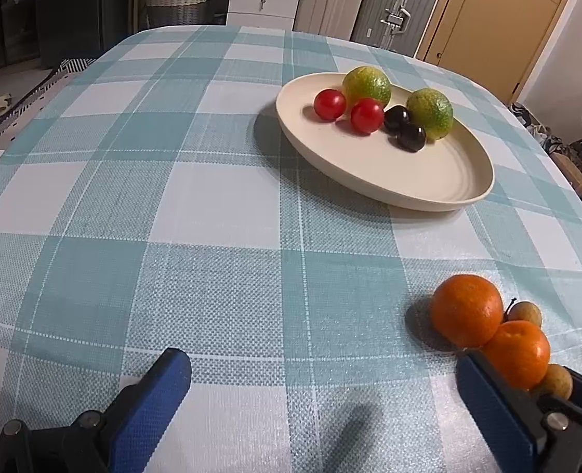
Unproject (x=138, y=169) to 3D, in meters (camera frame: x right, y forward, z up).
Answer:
(-0.127, 0.241, 0.057)

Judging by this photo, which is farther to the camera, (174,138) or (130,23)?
(130,23)

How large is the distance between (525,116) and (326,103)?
260.6cm

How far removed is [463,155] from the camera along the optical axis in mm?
316

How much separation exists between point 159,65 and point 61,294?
14.12 inches

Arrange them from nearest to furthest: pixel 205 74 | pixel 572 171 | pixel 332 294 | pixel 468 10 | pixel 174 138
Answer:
1. pixel 332 294
2. pixel 174 138
3. pixel 205 74
4. pixel 572 171
5. pixel 468 10

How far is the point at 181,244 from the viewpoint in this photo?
0.201 m

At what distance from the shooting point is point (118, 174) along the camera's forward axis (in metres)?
0.235

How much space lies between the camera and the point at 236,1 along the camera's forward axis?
1.453m

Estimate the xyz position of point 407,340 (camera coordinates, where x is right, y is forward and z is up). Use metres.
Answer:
(0.070, 0.179, -0.063)

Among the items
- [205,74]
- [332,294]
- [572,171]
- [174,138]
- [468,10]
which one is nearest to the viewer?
[332,294]

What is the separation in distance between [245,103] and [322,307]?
0.246 meters

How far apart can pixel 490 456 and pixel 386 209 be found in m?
0.201

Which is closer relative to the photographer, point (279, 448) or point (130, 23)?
point (279, 448)

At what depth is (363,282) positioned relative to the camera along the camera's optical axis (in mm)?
202

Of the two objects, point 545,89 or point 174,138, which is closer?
point 174,138

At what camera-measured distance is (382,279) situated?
20.5cm

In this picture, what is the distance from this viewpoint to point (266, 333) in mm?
171

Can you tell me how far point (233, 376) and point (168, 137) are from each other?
0.720ft

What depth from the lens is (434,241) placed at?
0.236m

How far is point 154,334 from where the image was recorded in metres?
0.160

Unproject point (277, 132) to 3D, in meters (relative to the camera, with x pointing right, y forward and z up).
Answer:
(-0.014, 0.297, 0.100)

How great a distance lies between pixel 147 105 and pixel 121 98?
0.048 meters
